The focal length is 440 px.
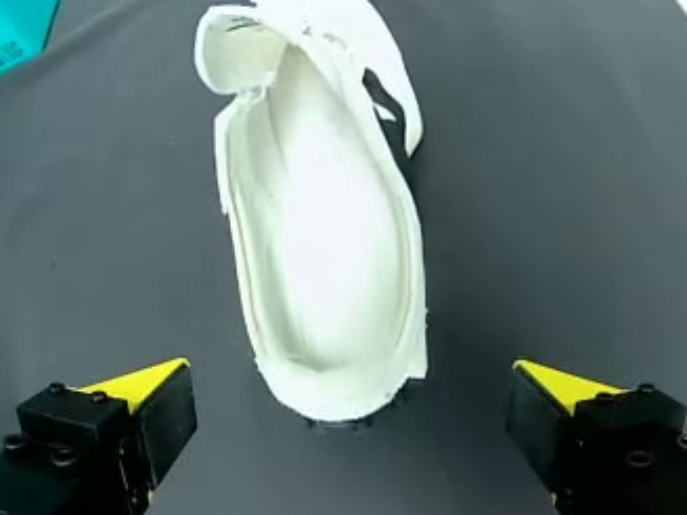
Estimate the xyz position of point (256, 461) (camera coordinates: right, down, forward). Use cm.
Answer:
(-5.3, 12.7, 24.9)

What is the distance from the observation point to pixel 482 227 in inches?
10.57

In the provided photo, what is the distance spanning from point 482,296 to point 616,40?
25.5 cm

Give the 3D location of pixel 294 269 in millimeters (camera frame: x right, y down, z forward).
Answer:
(-23, 5, 202)

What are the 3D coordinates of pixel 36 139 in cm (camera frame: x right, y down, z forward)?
(-27.9, -9.7, 31.9)

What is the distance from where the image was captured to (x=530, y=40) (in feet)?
0.975

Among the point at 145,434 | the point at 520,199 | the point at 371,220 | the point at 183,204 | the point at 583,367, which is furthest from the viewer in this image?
the point at 183,204

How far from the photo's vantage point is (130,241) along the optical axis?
0.288 metres

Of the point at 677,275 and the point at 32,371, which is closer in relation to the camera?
the point at 677,275

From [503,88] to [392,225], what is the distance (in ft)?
0.564

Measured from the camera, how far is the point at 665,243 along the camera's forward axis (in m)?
0.253

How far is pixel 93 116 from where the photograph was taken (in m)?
0.318

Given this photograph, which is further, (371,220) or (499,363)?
(499,363)

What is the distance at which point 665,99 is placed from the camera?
0.904 ft

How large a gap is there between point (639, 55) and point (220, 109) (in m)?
0.352

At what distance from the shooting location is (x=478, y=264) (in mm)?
264

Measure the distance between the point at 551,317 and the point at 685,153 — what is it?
0.180 metres

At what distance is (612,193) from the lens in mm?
264

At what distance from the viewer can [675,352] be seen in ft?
0.773

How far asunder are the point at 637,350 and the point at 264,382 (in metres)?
0.239

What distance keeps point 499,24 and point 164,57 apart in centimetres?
28.1

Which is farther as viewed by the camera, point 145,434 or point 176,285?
point 176,285

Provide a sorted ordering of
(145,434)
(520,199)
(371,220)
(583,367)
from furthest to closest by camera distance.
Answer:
(520,199) > (583,367) > (371,220) > (145,434)
